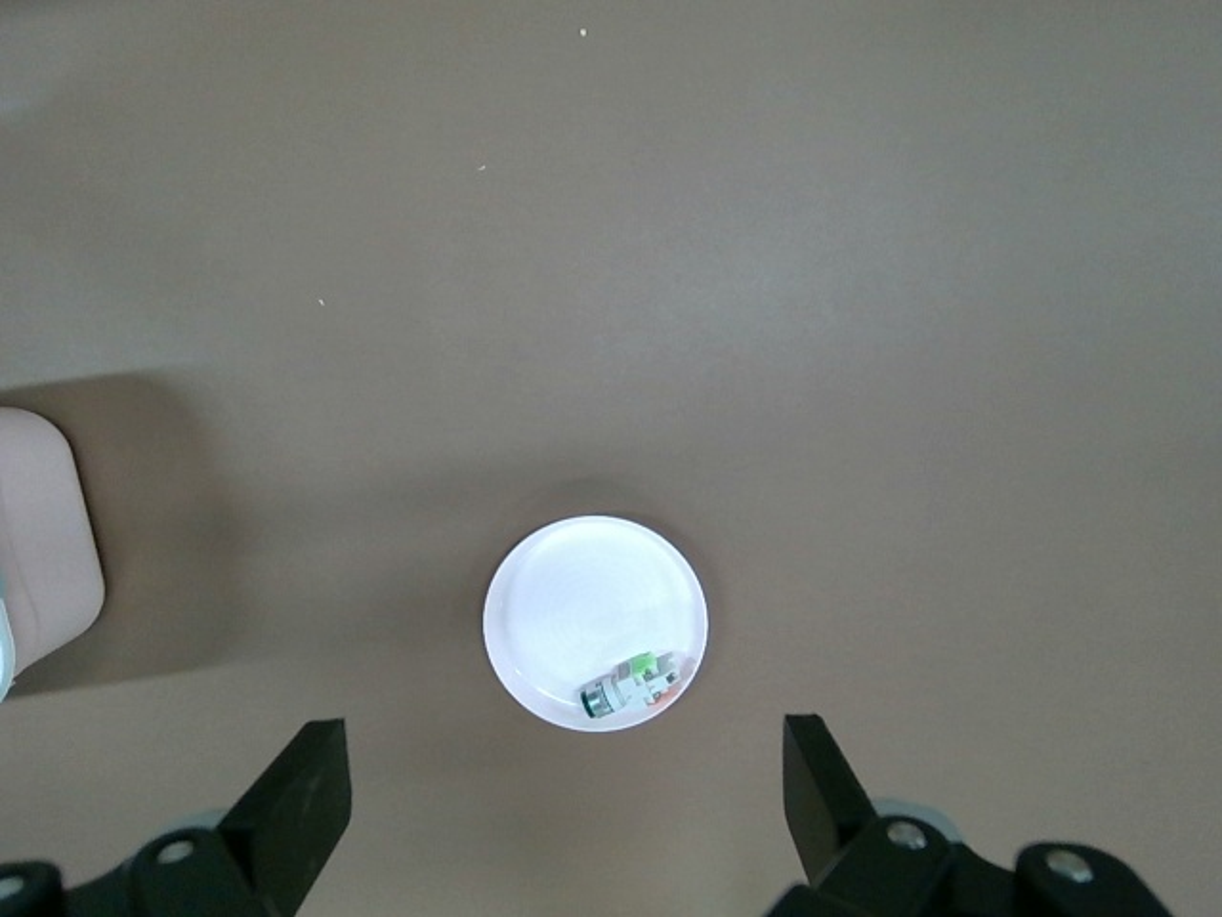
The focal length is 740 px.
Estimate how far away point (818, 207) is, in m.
0.578
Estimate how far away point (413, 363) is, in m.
0.598
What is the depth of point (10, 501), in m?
0.510
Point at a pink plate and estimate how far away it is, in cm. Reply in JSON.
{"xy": [573, 612], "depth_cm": 61.7}
